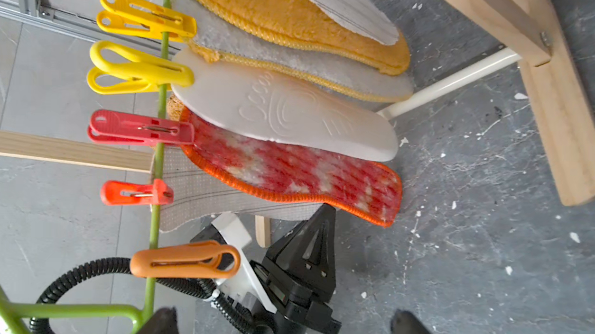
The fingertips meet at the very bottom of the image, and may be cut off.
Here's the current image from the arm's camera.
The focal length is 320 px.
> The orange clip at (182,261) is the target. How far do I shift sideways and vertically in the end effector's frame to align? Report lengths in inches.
Left 2.2 inches; down 1.5 inches
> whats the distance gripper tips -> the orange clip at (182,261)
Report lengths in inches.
Around 3.5 inches
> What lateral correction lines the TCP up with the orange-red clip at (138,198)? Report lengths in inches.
Left 3.0 inches
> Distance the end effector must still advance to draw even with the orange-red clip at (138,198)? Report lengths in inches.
Around 2.8 inches
